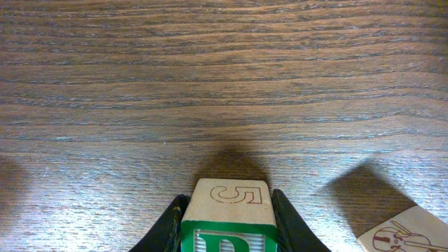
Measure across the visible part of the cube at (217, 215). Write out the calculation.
Physical size ≈ 3.0 cm
Edges: (184, 215), (274, 215)
Size in pixels = 274 − 184 = 90 px
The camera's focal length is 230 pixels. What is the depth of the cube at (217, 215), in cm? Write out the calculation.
Depth = focal length × physical size / size in pixels = 230 × 3.0 / 90 = 7.7 cm
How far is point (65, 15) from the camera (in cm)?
9.0
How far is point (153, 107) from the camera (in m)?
0.096
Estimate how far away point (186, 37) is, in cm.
9.0
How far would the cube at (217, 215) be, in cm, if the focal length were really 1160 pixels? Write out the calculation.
Depth = focal length × physical size / size in pixels = 1160 × 3.0 / 90 = 38.7 cm
